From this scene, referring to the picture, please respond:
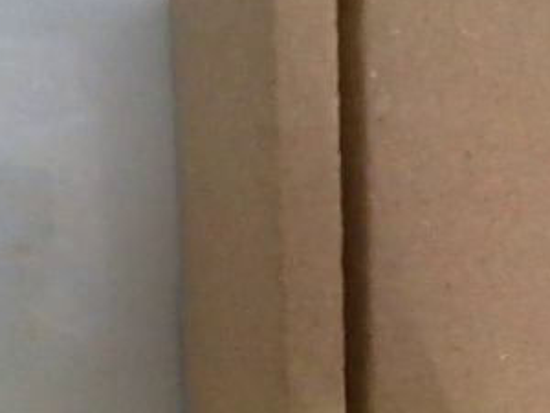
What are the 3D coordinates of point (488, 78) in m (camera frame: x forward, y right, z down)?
(0.092, 0.027, -0.016)

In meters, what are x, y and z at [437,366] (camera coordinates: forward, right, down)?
(0.088, 0.020, 0.020)

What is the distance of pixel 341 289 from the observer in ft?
0.274

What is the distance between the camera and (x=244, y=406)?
3.67 inches

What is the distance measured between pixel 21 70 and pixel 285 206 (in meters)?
0.058

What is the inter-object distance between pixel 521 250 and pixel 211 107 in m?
0.047

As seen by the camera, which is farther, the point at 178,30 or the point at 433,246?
the point at 178,30

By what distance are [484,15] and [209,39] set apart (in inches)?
1.46

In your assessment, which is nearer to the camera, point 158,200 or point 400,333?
point 400,333

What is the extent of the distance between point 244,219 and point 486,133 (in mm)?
33

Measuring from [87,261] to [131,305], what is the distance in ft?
0.034

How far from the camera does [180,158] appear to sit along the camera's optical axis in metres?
0.119

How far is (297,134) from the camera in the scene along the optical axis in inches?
3.25

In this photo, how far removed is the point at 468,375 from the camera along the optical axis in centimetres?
8.9

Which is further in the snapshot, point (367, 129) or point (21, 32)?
point (21, 32)

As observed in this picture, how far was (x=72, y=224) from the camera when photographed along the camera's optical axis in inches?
4.68

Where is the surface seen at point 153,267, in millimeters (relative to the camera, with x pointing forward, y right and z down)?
(124, -20, 10)

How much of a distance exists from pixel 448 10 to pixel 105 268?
6.7 centimetres

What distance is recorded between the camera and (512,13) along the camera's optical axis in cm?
9.4

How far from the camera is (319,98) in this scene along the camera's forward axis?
0.274ft

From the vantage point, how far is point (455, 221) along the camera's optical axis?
0.295ft
